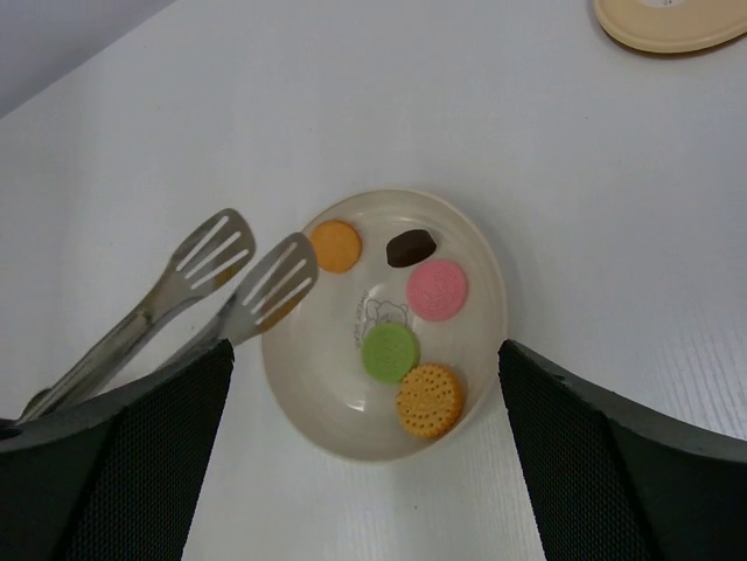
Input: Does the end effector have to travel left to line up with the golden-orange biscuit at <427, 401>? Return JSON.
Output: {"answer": false}
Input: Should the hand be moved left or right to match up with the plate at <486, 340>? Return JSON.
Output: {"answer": "right"}
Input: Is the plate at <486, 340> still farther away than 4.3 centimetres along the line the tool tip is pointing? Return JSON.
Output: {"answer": true}
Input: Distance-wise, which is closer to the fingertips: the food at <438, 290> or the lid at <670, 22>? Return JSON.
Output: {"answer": "food"}
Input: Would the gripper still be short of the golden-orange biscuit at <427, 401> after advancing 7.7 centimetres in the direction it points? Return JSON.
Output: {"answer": false}
